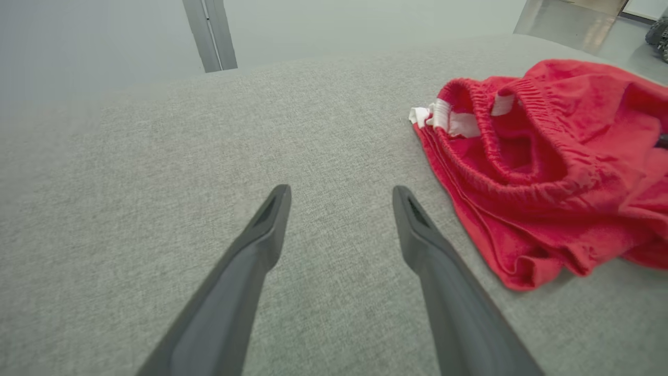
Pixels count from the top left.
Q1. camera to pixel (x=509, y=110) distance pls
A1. around 157 millimetres

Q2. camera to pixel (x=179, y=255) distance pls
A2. around 125 millimetres

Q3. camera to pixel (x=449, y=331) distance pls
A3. around 61 millimetres

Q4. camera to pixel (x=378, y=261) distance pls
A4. around 126 millimetres

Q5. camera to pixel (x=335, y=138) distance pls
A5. around 192 millimetres

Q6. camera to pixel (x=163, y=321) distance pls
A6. around 105 millimetres

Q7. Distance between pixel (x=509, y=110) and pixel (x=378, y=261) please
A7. around 125 millimetres

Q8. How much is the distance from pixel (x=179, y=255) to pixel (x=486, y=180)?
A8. around 166 millimetres

